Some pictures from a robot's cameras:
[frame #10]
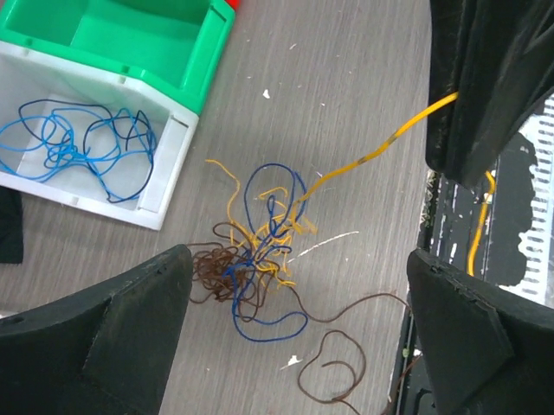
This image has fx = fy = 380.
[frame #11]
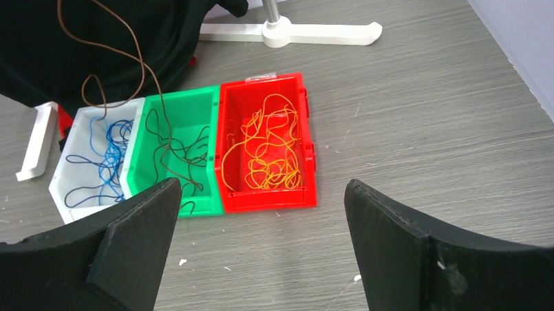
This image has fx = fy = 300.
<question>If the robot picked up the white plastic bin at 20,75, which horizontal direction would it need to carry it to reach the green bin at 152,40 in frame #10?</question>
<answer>Right</answer>
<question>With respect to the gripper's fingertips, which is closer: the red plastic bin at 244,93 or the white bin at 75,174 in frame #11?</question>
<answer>The red plastic bin</answer>
